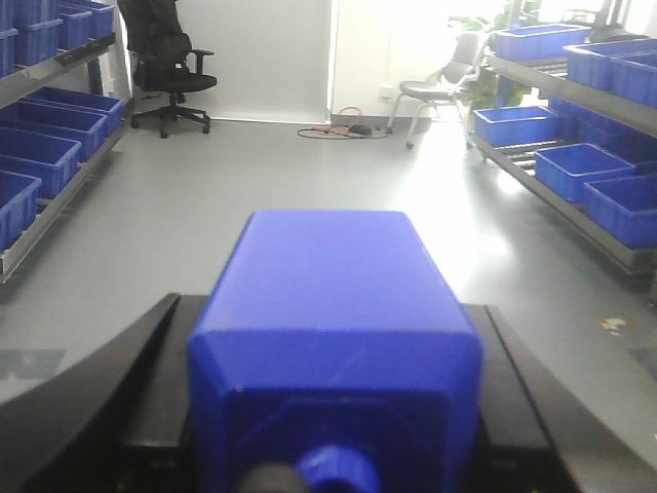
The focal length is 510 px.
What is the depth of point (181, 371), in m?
0.088
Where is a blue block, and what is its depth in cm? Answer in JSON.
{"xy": [336, 346], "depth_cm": 7.3}
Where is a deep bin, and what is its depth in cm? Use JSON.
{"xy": [18, 189], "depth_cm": 197.5}
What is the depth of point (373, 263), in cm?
9.7
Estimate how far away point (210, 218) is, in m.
2.592
